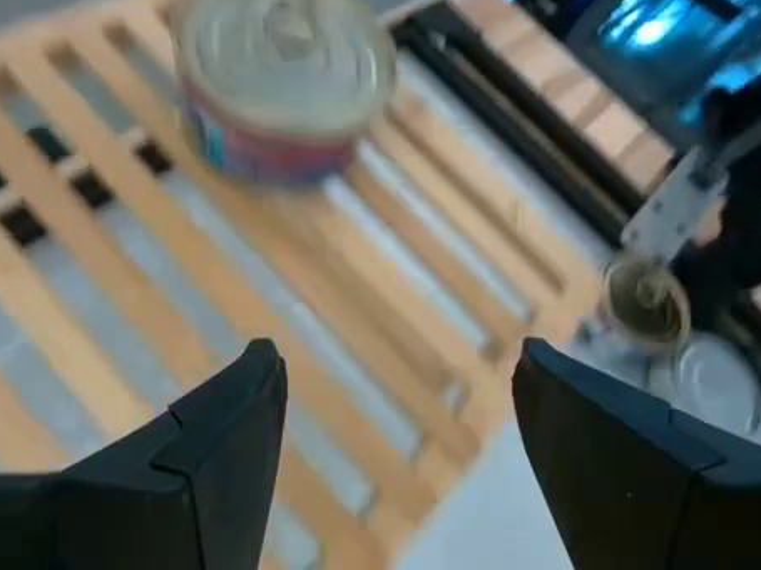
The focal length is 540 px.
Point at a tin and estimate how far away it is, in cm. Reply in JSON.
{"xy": [285, 50], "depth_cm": 20.6}
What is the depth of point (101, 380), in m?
0.176
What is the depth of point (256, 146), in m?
0.207
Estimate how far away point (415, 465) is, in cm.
19.5
